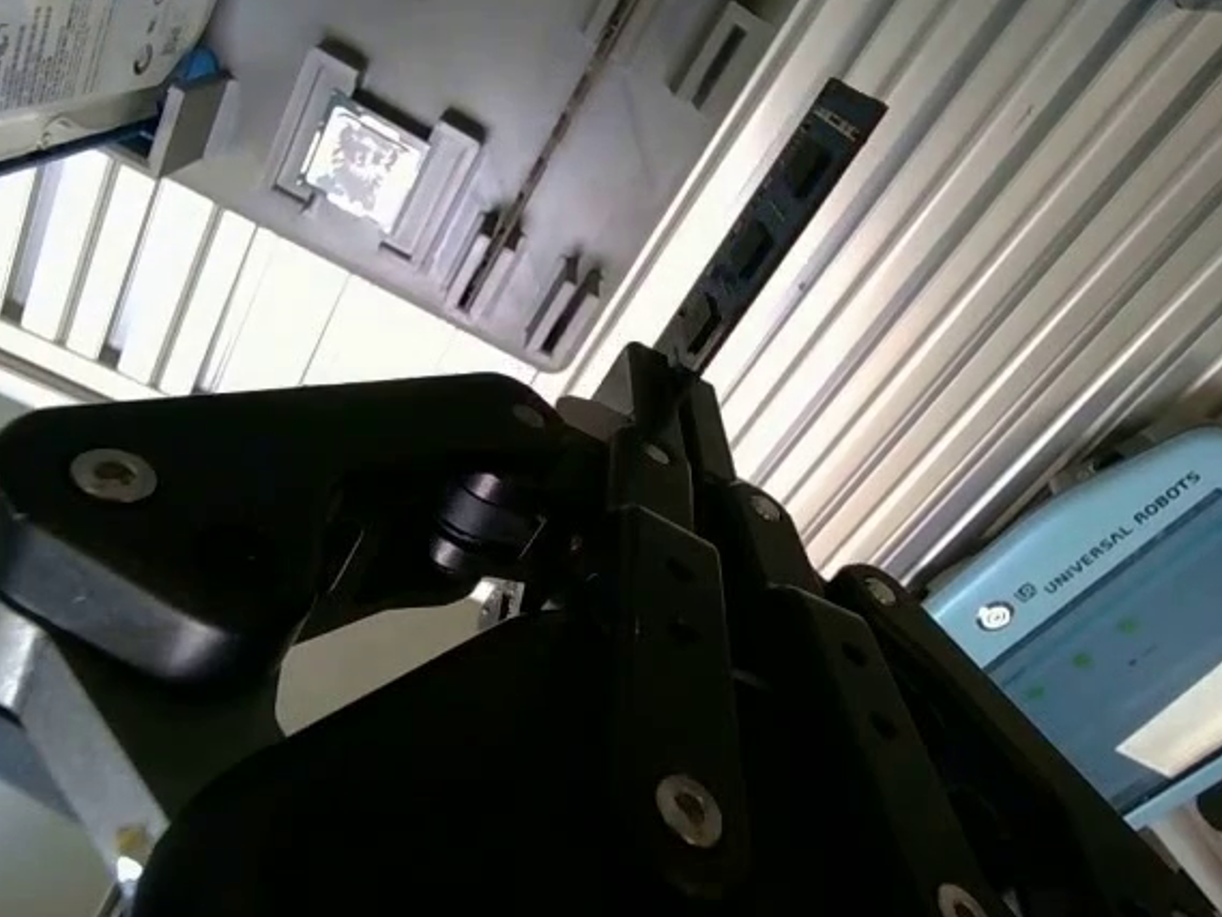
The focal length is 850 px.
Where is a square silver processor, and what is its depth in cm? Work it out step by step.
Pixel: (364, 166)
Opposite edges: (313, 138), (411, 187)
Apparent size = √((411 - 313)² + (187 - 138)²) = 110 px
Real size ≈ 3.8 cm
Distance = focal length · real size / apparent size = 850 · 3.8 / 110 = 29.4 cm
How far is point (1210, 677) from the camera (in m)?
0.418
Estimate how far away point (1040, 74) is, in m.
0.310
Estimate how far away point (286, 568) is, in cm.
7.2
